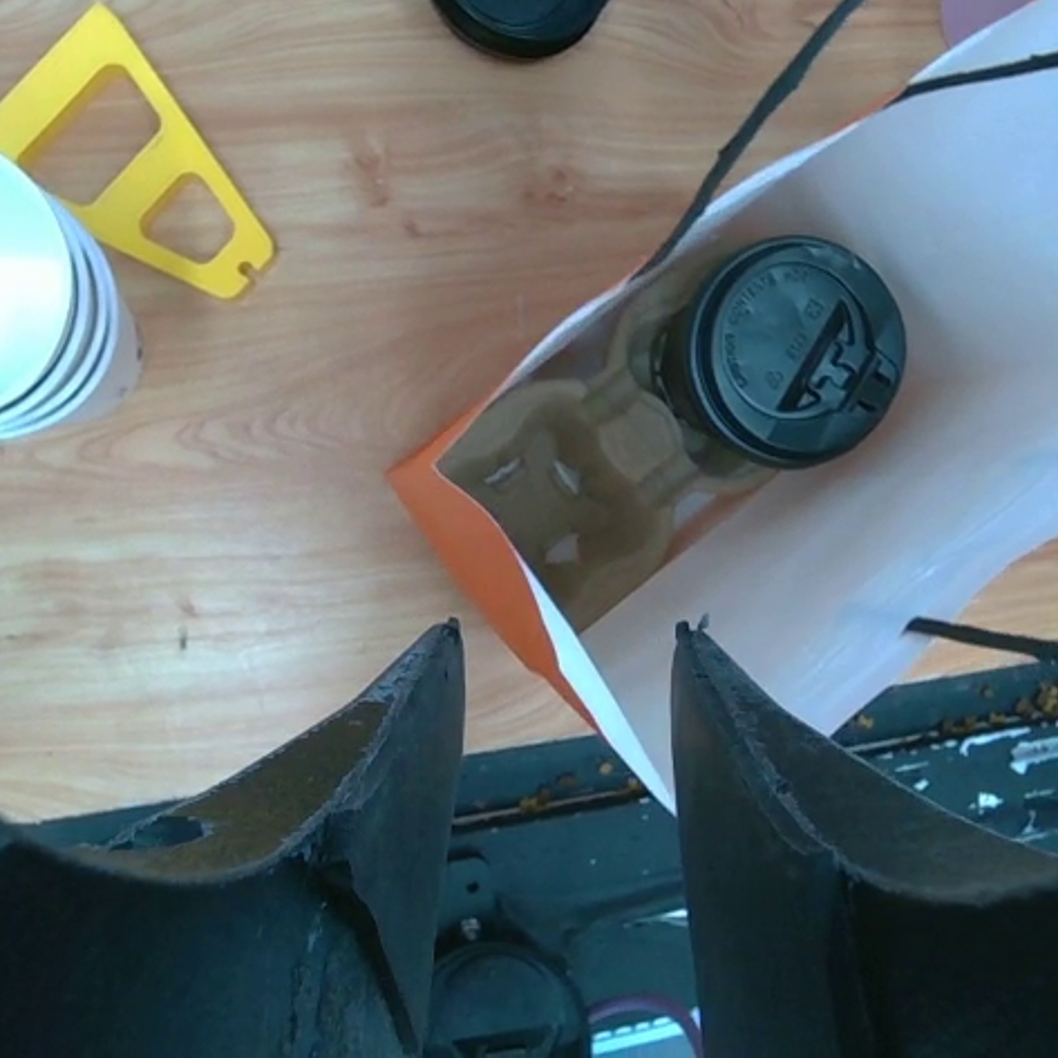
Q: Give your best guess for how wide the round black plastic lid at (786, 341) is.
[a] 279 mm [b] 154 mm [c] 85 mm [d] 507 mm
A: c
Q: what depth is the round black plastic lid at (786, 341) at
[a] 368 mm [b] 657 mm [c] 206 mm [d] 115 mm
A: a
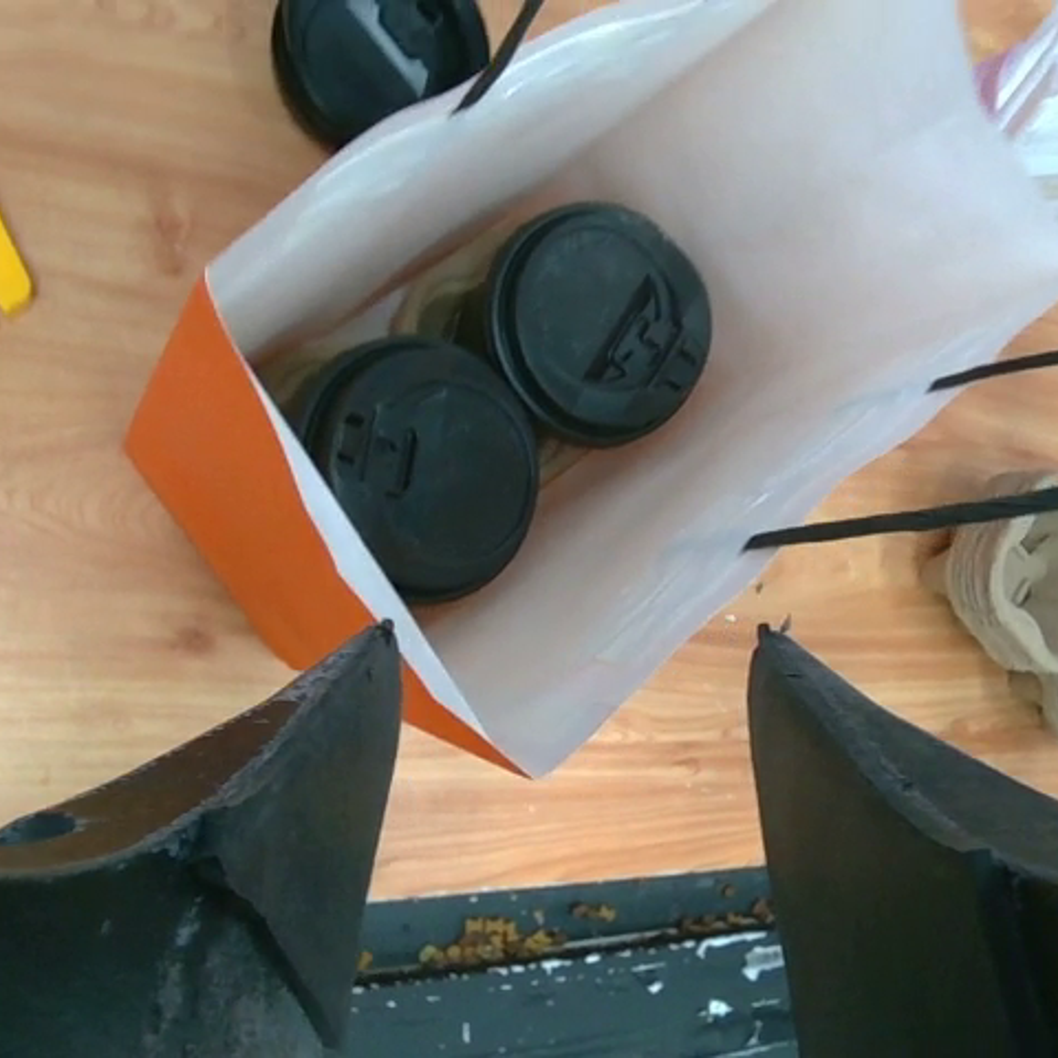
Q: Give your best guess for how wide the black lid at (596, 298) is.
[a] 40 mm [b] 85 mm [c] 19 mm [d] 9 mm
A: b
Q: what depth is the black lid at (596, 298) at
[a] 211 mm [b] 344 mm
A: b
